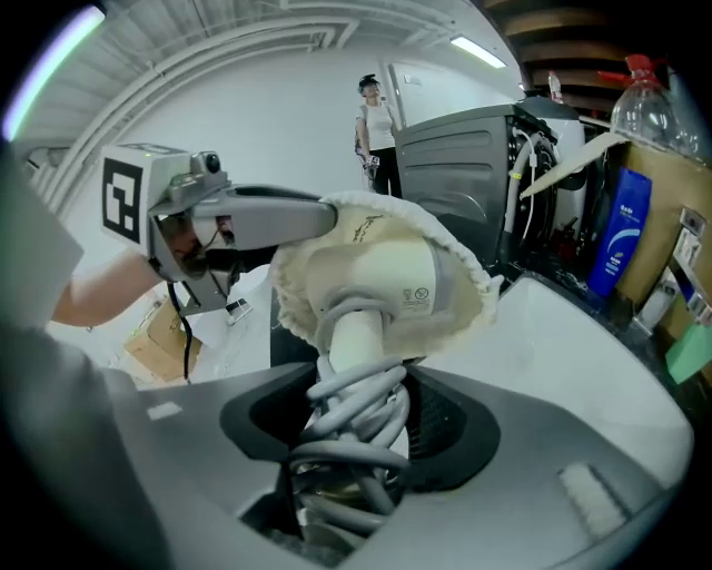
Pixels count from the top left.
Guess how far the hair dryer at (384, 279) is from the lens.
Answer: 12.0 centimeters.
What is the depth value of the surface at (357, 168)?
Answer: 173.0 centimeters.
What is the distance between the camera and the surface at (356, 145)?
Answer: 147.3 centimeters.
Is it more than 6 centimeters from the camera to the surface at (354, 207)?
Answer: Yes.
